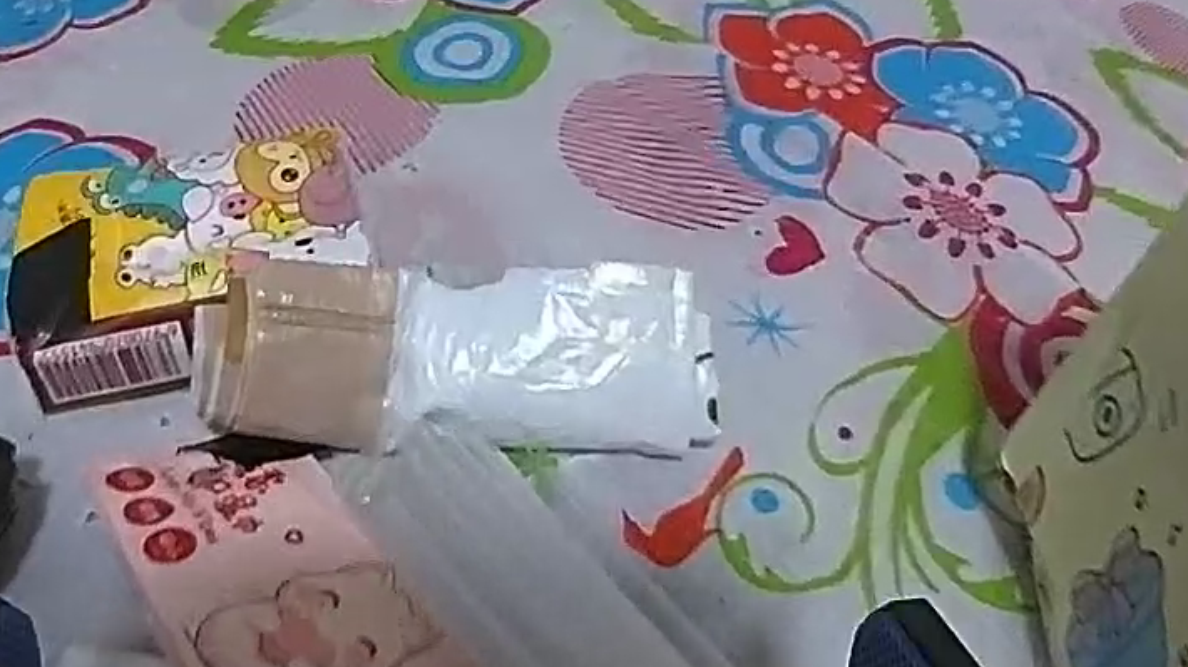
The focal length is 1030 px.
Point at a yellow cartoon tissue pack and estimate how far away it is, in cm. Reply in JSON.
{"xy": [119, 251], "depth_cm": 20.0}
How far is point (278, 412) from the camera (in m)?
0.182
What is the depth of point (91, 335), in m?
0.191
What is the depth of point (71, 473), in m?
0.192
